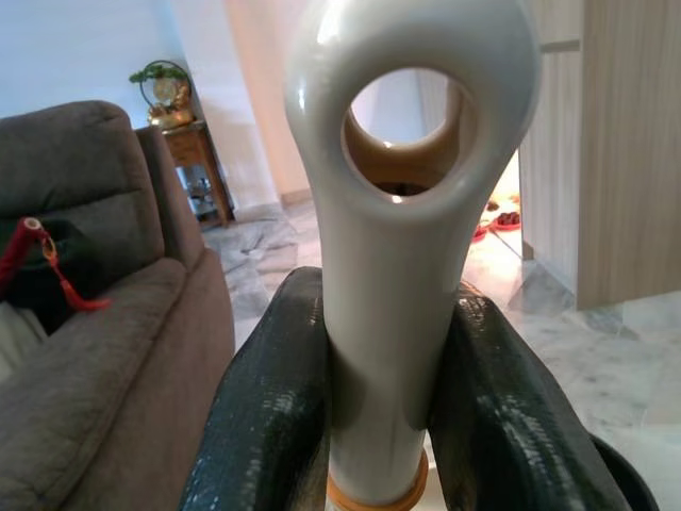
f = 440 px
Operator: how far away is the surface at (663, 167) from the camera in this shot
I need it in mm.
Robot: Approximately 1132 millimetres.
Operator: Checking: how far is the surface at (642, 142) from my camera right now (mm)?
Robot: Approximately 1098 millimetres.
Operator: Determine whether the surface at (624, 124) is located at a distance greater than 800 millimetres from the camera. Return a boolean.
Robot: True
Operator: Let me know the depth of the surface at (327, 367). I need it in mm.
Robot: Approximately 66 millimetres.
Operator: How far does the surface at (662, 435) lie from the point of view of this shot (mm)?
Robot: Approximately 894 millimetres.
